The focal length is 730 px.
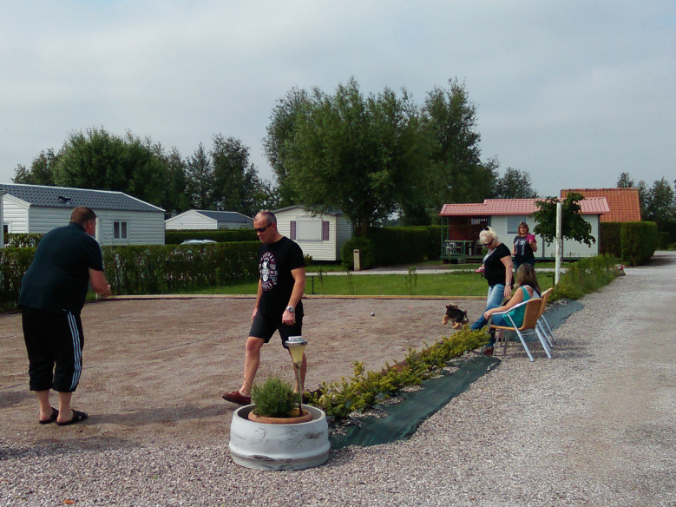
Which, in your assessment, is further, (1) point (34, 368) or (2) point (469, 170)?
(2) point (469, 170)

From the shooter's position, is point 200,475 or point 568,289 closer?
point 200,475

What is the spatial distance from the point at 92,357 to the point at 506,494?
235 inches

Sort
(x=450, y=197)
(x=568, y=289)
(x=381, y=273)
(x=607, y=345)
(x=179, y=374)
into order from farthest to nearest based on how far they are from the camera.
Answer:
(x=450, y=197), (x=381, y=273), (x=568, y=289), (x=607, y=345), (x=179, y=374)

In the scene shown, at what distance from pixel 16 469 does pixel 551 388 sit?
482cm

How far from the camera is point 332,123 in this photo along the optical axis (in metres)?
31.2

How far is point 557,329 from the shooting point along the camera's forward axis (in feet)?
36.6

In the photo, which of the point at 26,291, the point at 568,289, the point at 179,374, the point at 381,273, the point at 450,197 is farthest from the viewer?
the point at 450,197

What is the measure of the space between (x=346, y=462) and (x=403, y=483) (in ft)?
1.68

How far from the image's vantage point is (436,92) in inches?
2135

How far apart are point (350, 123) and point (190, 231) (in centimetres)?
1293

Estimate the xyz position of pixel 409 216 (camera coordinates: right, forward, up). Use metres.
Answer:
(5.28, 55.05, 2.76)

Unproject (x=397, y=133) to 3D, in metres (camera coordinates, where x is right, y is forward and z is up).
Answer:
(2.54, 32.00, 5.23)

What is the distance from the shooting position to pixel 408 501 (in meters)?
4.06

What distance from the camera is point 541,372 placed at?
7.88 m

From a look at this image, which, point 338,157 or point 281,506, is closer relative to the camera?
point 281,506

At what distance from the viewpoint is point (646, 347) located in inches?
373

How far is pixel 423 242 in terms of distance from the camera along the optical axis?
132ft

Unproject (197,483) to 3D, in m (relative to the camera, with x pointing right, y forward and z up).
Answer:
(-0.83, 4.24, -1.36)

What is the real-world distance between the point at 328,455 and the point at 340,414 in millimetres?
688

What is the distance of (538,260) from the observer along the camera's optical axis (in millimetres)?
34021

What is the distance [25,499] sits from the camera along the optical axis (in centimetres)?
396

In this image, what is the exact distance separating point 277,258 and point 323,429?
164 cm
